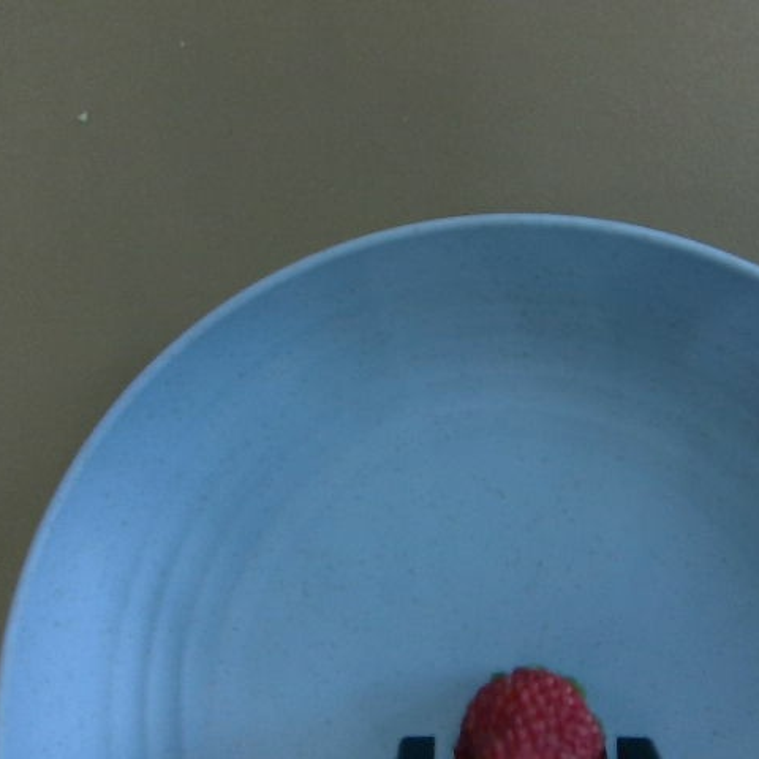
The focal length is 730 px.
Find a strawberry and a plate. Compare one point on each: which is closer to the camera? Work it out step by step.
Strawberry: at (532, 717), depth ≈ 13.9 cm
Plate: at (476, 476), depth ≈ 17.3 cm
Depths: 13.9 < 17.3
Closer: strawberry
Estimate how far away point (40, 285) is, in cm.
20.4
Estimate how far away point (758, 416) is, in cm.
15.7
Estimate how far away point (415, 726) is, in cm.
17.1
